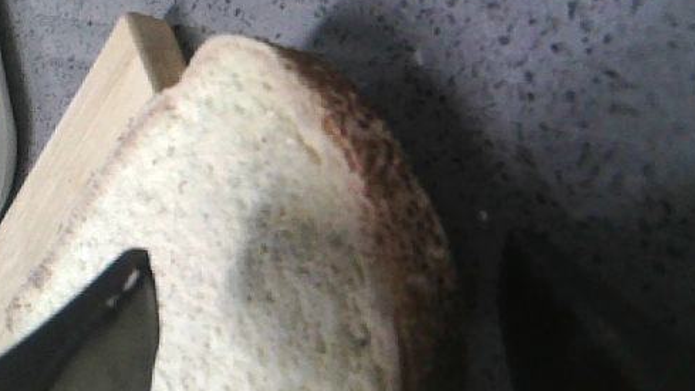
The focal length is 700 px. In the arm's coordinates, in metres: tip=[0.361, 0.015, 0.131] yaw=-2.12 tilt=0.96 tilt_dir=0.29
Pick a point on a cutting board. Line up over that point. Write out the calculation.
Cutting board: at (141, 60)
Where the gripper would land: (345, 293)
Offset right in the picture ≈ -0.100 m
Offset up in the picture ≈ 0.066 m
Picture right, in the arm's axes = (cos(yaw), sin(yaw)) = (cos(-2.12), sin(-2.12)) = (-0.522, -0.853)
Picture up, in the arm's axes = (-sin(yaw), cos(yaw)) = (0.853, -0.522)
Move = offset right × picture right + offset up × picture up = -0.100 × (-0.522, -0.853) + 0.066 × (0.853, -0.522) = (0.108, 0.051) m
New position = tip + move = (0.361, 0.015) + (0.108, 0.051) = (0.469, 0.066) m
Length of the move = √(0.108² + 0.051²) = 0.119 m
Already lined up (within 0.02 m)? 0.119 ≥ 0.02, so no
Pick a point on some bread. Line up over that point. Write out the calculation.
Bread: at (279, 211)
Where the gripper would land: (345, 293)
Offset right in the picture ≈ -0.016 m
Offset up in the picture ≈ 0.015 m
Picture right, in the arm's axes = (cos(yaw), sin(yaw)) = (cos(-2.12), sin(-2.12)) = (-0.522, -0.853)
Picture up, in the arm's axes = (-sin(yaw), cos(yaw)) = (0.853, -0.522)
Move = offset right × picture right + offset up × picture up = -0.016 × (-0.522, -0.853) + 0.015 × (0.853, -0.522) = (0.021, 0.006) m
New position = tip + move = (0.361, 0.015) + (0.021, 0.006) = (0.382, 0.021) m
Length of the move = √(0.021² + 0.006²) = 0.022 m
Already lined up (within 0.02 m)? 0.022 ≥ 0.02, so no
